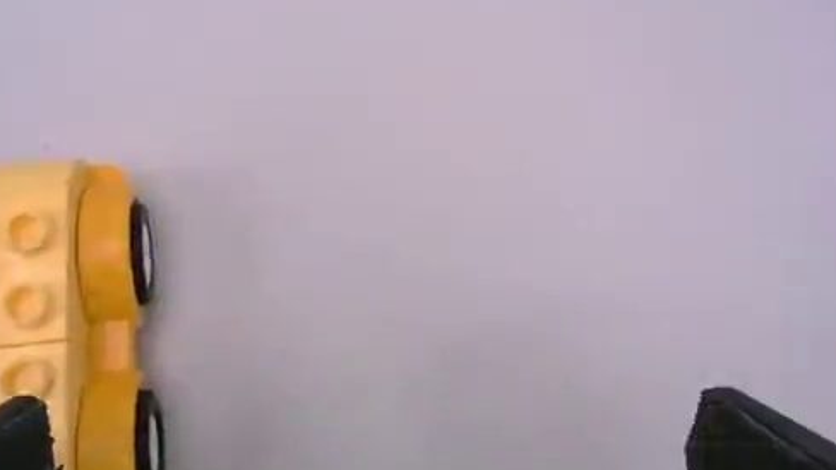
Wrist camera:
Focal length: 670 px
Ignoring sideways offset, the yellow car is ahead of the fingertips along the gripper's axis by 2.0 in.
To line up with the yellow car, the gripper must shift left.
